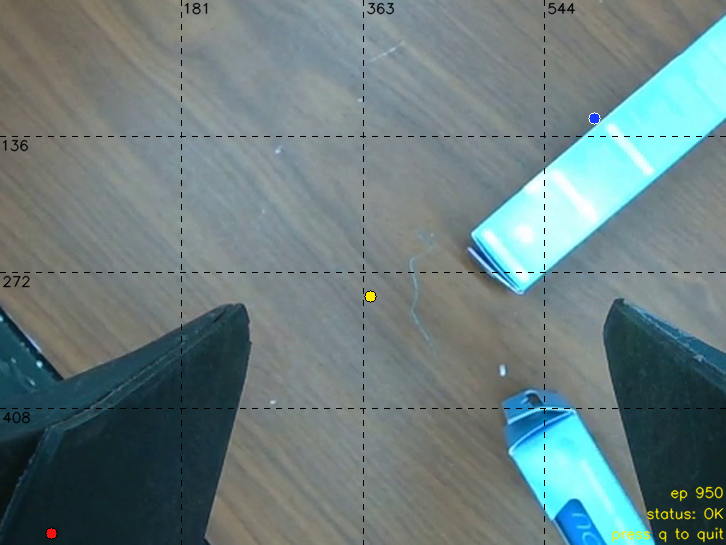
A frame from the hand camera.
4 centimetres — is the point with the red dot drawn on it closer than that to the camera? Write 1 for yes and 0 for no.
0
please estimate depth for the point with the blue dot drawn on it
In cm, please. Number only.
28.3
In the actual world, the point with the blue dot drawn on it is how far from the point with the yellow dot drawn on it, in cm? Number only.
13.6
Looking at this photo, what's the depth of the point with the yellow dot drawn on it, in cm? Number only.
30.2
